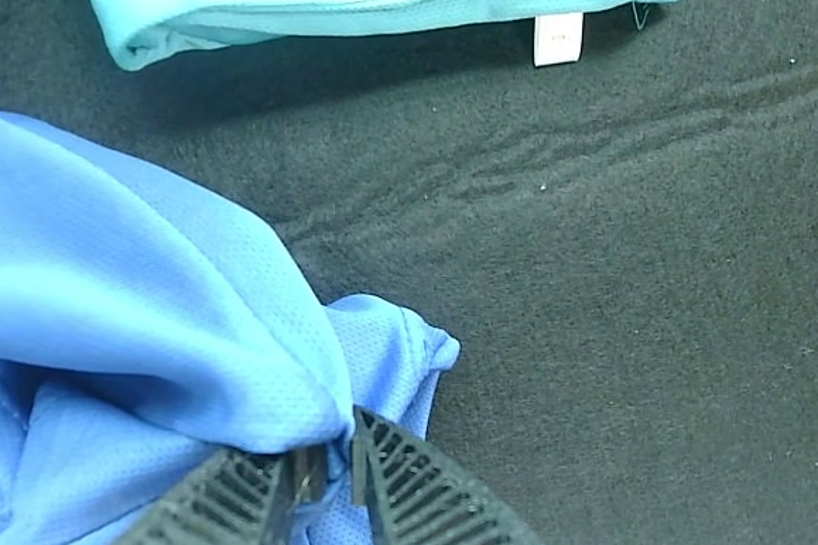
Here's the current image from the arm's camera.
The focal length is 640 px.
[request] Please work out how wide the small label is. Measure in cm. Digits only.
[reply] 1.4
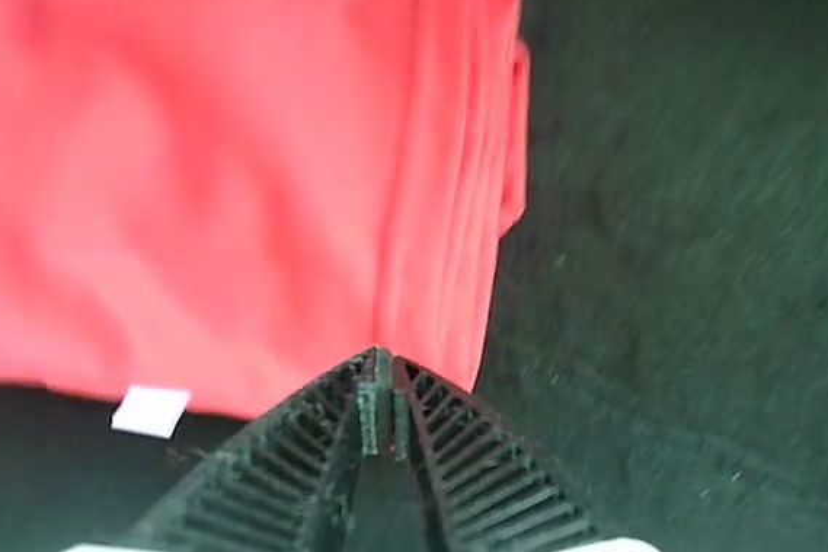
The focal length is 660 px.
[request] Please work out how wide the small white tag is. Measure in cm. Digits only.
[reply] 2.1
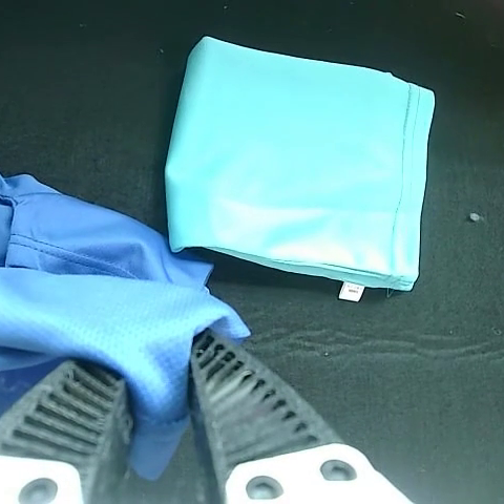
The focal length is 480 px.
[request] Please work out how wide the folded turquoise shirt is. Measure in cm. Digits only.
[reply] 17.2
